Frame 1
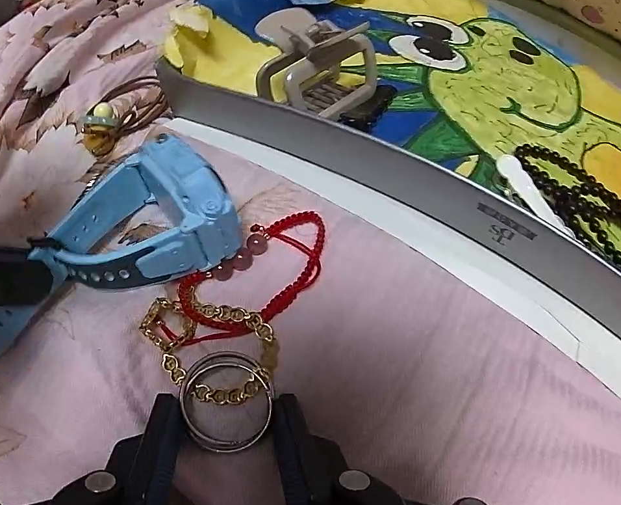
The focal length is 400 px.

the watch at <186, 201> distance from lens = 4.9 inches.
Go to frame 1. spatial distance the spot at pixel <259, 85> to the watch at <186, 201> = 3.2 inches.
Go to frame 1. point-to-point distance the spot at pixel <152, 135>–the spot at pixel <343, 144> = 4.2 inches.
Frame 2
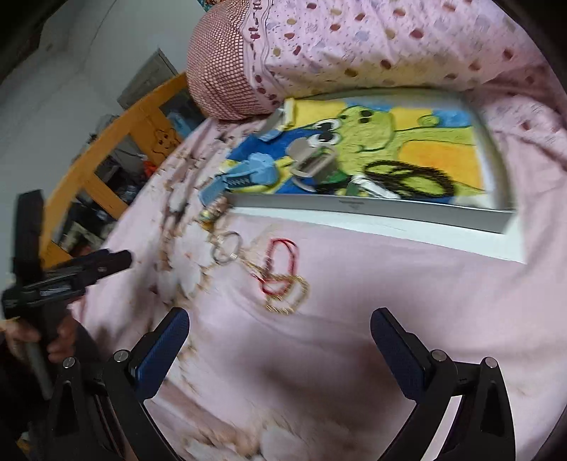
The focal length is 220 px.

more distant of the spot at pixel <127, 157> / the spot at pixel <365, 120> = The spot at pixel <127, 157>.
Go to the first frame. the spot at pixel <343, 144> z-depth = 6.0 inches.
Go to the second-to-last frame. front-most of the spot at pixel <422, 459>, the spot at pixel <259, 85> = The spot at pixel <422, 459>.
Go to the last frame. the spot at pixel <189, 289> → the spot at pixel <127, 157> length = 77.0 inches.
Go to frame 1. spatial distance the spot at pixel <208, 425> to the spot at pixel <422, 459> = 2.6 inches.
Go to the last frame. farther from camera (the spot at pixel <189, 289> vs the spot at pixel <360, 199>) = The spot at pixel <189, 289>.
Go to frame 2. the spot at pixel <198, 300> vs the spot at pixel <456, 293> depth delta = 4.0 inches.
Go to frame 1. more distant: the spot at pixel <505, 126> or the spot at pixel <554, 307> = The spot at pixel <505, 126>.
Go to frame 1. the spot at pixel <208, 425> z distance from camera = 4.3 inches.
